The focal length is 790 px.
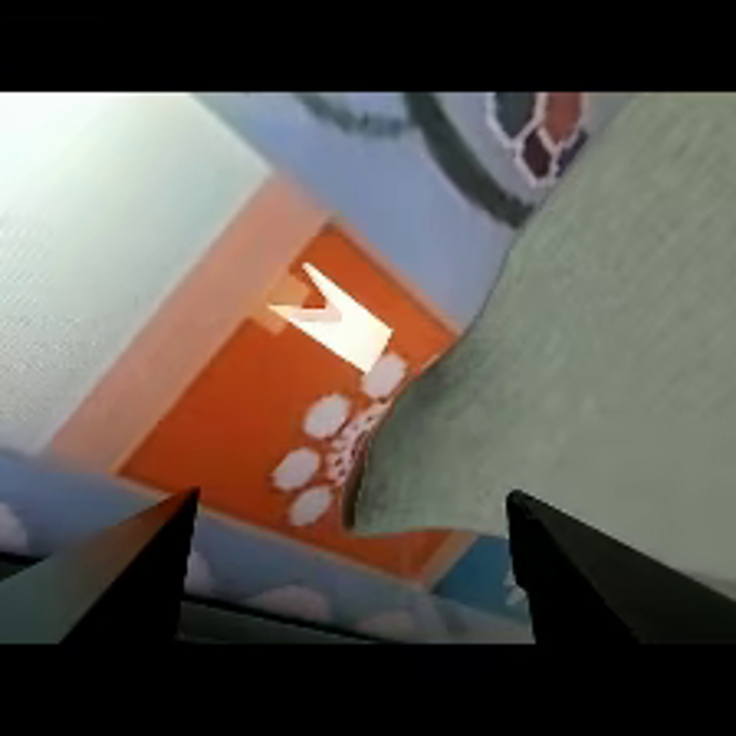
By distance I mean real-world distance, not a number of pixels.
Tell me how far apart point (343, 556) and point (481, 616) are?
0.329 ft

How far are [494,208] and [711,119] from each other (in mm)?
71

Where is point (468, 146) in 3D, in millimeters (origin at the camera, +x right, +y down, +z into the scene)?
(28, -54, 180)

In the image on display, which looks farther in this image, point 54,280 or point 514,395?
point 514,395

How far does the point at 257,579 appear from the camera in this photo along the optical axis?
225mm

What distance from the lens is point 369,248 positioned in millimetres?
180

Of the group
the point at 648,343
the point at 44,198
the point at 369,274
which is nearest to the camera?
the point at 44,198

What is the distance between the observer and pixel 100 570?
86mm

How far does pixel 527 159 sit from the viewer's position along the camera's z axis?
0.192m

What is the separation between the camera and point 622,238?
222 millimetres

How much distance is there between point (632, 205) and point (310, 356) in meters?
0.101

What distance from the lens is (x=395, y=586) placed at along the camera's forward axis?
0.268 meters

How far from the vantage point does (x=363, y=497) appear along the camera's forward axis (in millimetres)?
230

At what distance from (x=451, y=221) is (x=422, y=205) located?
0.011 meters

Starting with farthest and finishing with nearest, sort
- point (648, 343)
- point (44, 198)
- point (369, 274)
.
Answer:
point (648, 343) → point (369, 274) → point (44, 198)

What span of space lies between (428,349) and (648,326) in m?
0.086

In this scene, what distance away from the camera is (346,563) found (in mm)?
245

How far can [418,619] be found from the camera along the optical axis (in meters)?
0.289

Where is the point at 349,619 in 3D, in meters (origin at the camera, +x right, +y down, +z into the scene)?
(0.002, 0.080, 0.264)

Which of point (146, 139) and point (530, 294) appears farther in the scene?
point (530, 294)

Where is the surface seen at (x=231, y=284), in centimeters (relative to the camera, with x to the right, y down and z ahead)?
(-2.3, -2.0, 16.5)

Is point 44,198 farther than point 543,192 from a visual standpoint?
No
